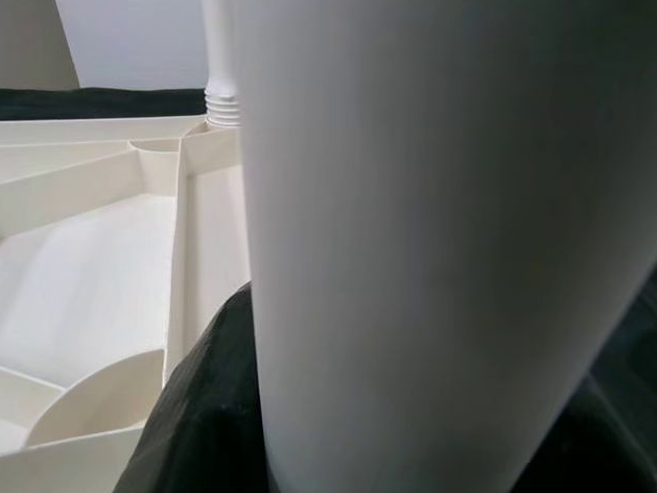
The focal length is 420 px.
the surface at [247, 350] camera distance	64 millimetres
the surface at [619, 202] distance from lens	48 millimetres
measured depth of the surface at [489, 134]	44 millimetres
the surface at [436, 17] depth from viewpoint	40 millimetres
